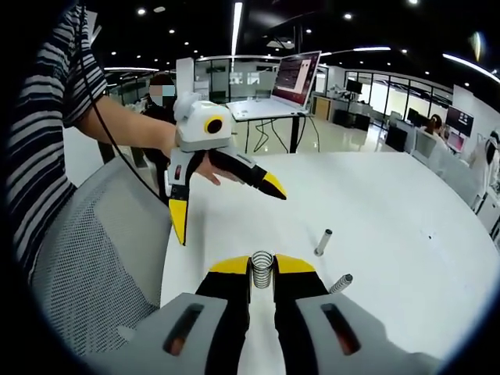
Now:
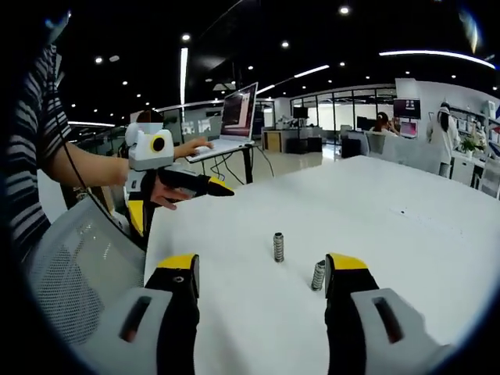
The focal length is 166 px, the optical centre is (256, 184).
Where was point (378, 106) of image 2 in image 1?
[432, 105]
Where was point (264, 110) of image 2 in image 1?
[317, 74]
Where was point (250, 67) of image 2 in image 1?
[308, 30]
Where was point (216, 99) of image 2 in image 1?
[269, 55]
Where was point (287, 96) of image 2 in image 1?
[342, 66]
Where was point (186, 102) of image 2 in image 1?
[237, 54]
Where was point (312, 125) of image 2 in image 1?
[363, 102]
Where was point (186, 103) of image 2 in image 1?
[237, 55]
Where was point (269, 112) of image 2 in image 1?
[322, 78]
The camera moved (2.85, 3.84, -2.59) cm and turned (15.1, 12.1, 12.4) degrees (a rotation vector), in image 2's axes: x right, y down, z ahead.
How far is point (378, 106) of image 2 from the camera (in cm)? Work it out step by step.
Match in image 1: (432, 105)
Lens distortion: too large to triangulate
Depth ≈ 371.0 cm
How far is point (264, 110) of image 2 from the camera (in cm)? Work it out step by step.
Match in image 1: (317, 74)
Lens distortion: too large to triangulate
Depth ≈ 532.8 cm
